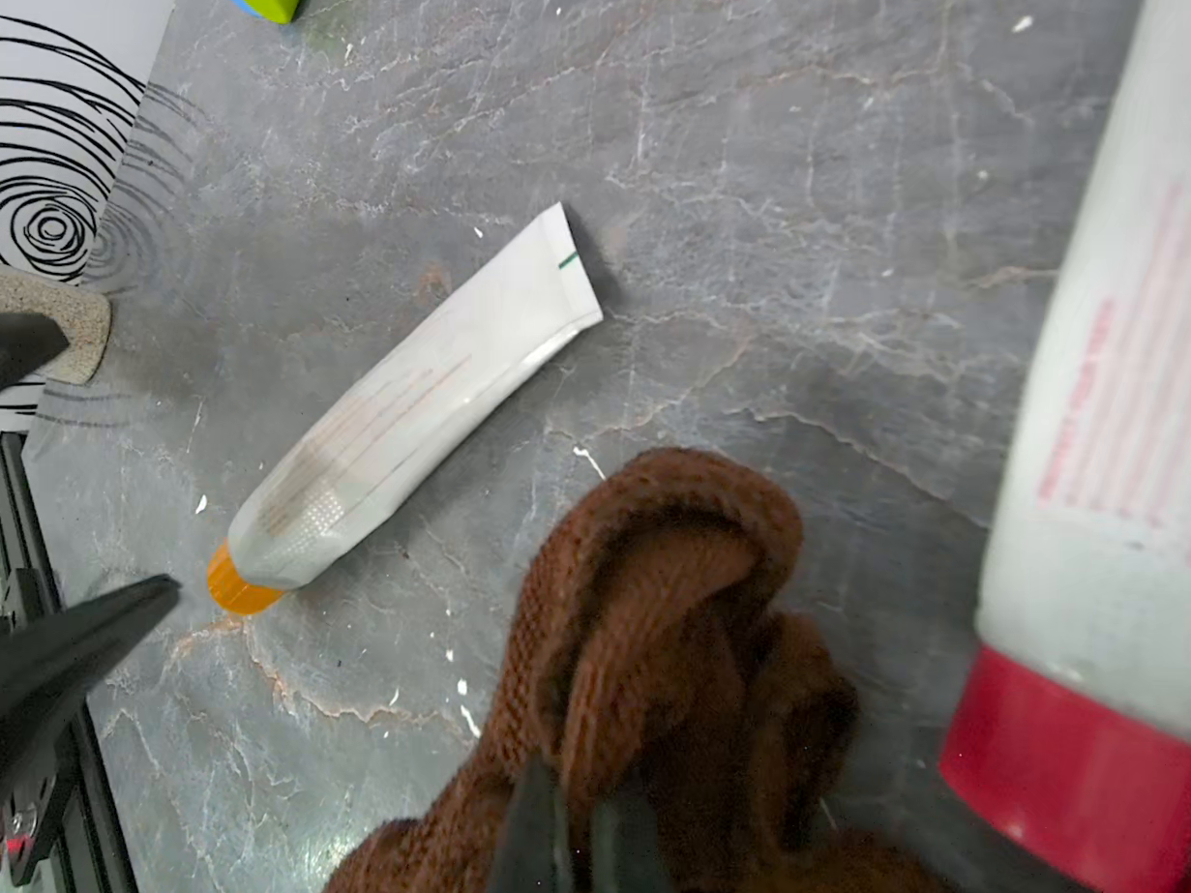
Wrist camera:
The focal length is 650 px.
Input: To pick up the tube at x=514, y=314, how wide is it across? Answer in cm. Digits only.
Output: 3.7
Input: How far is the cap at x=1069, y=774 from where the picture was taken? Answer in cm. Digits only.
Output: 7.7
